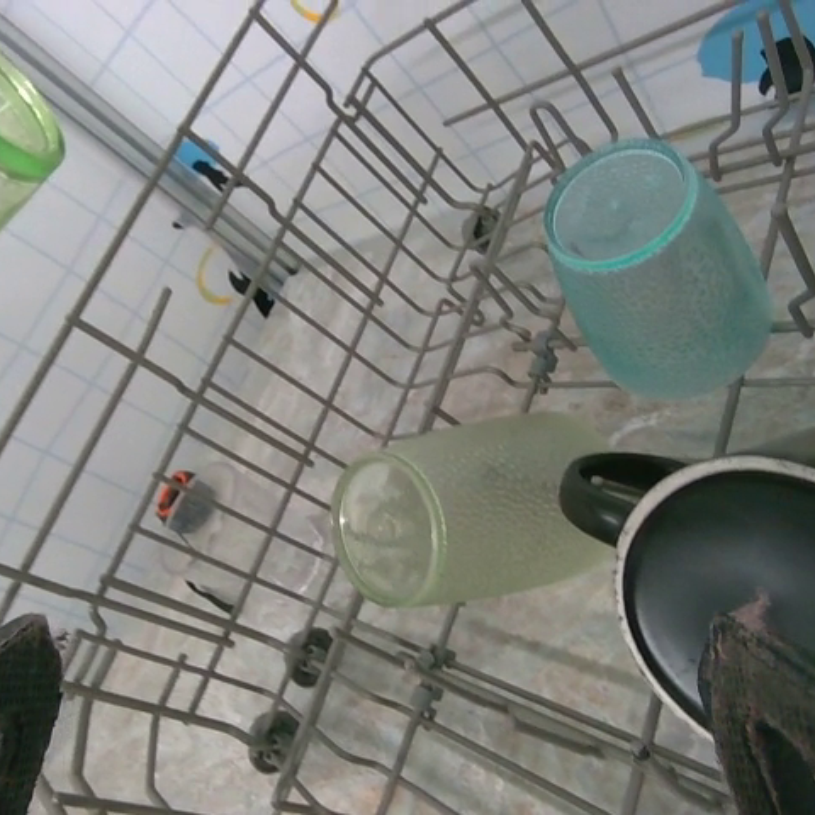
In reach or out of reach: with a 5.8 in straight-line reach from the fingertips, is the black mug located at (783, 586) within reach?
yes
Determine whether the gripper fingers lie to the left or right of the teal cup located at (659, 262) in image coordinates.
left
